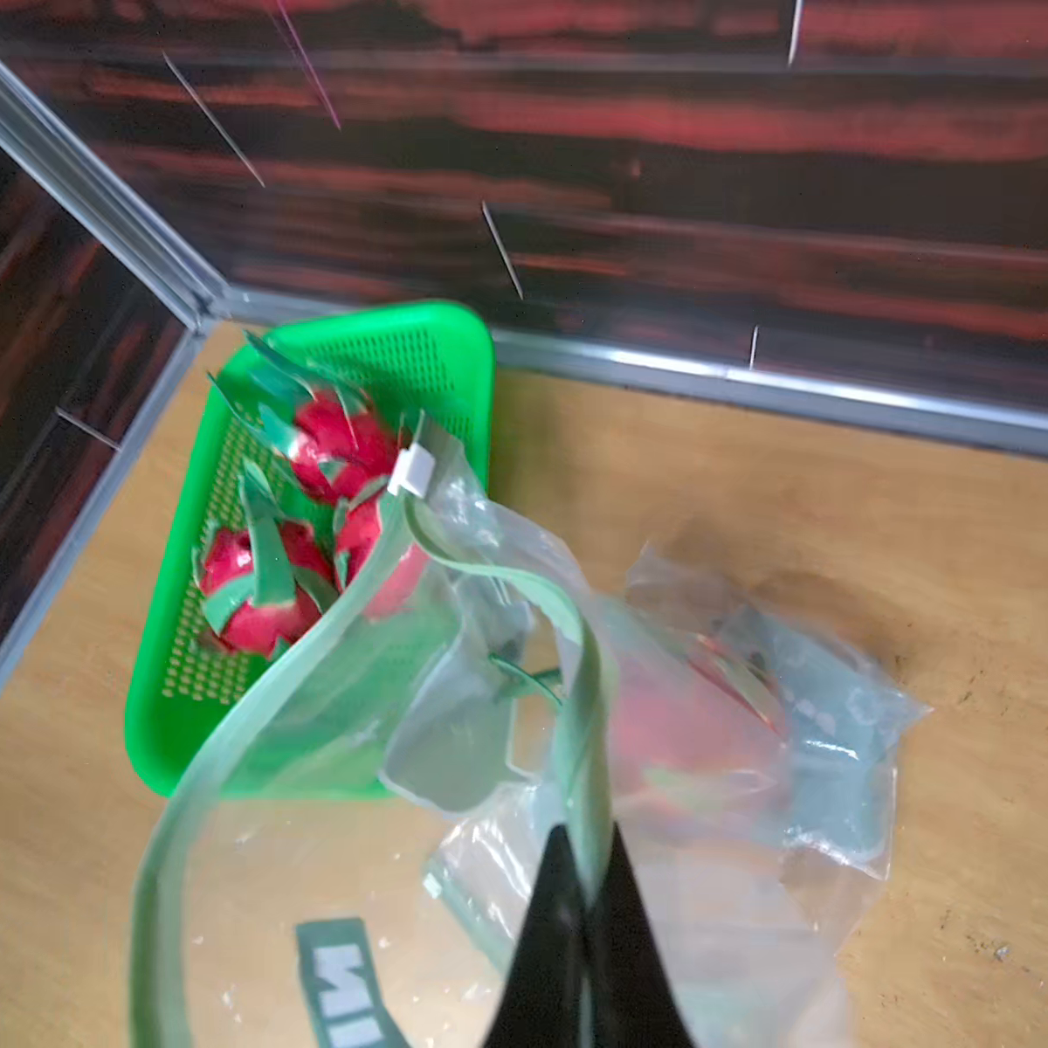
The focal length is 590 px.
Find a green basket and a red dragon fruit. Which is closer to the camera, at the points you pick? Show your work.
Green basket: pixel (417, 355), depth ≈ 54.0 cm
Red dragon fruit: pixel (266, 573), depth ≈ 40.1 cm
Compare the depths: 40.1 < 54.0
Closer: red dragon fruit
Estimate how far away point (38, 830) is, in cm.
51.5
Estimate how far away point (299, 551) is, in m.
0.445
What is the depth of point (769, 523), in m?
0.487
